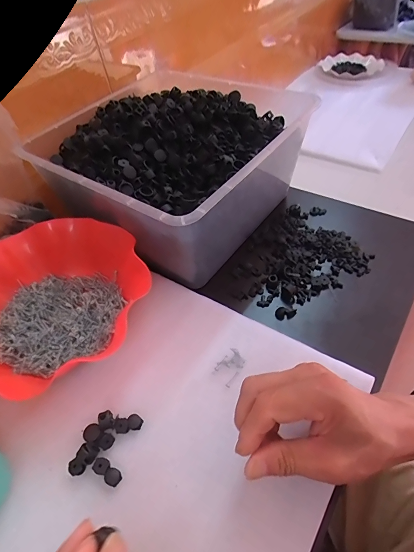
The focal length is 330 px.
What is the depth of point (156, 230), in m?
0.41
